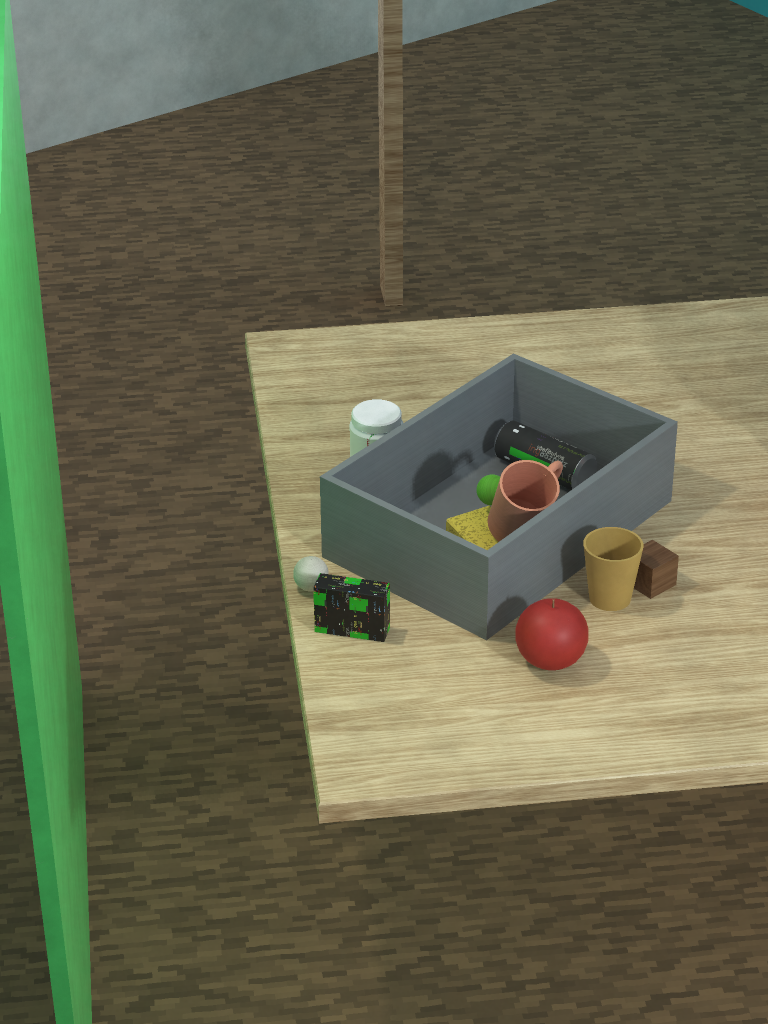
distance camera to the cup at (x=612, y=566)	2.65 m
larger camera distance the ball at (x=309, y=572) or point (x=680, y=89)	point (x=680, y=89)
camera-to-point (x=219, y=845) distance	3.29 m
